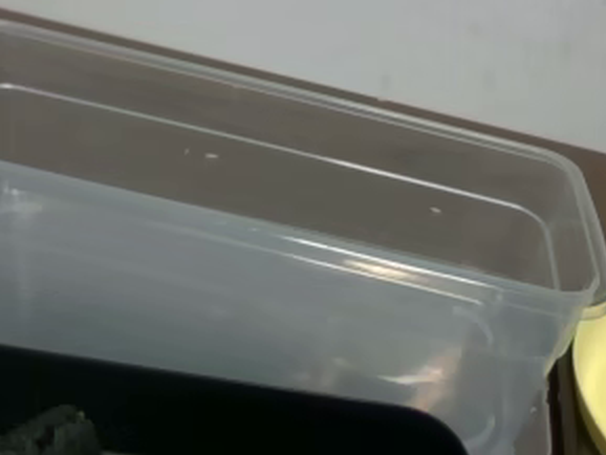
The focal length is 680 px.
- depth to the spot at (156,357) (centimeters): 30
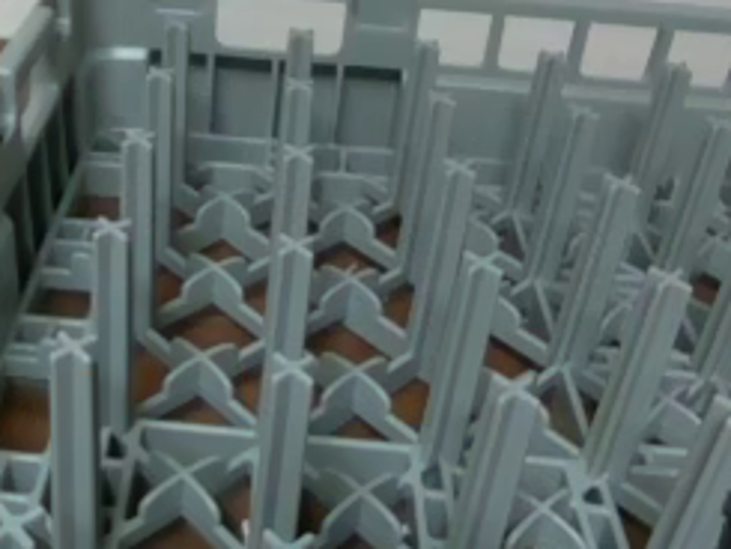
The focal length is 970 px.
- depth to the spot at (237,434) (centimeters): 32
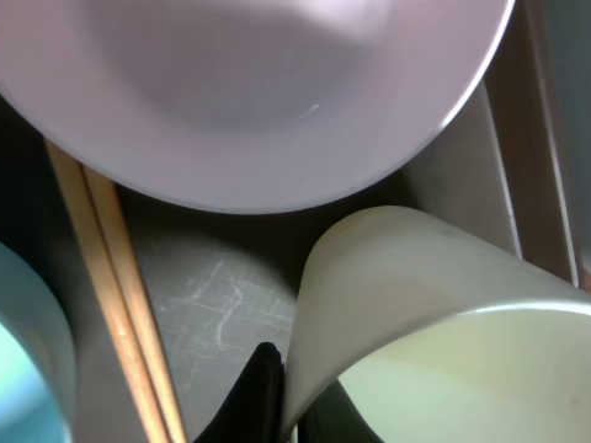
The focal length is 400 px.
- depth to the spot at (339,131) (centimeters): 11
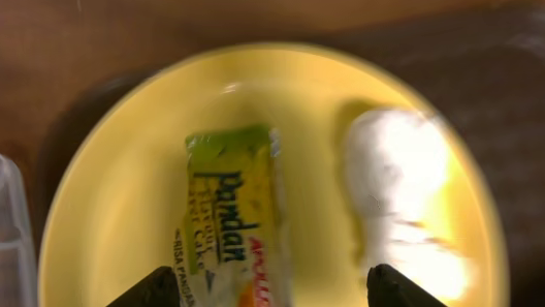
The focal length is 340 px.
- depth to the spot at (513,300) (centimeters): 15
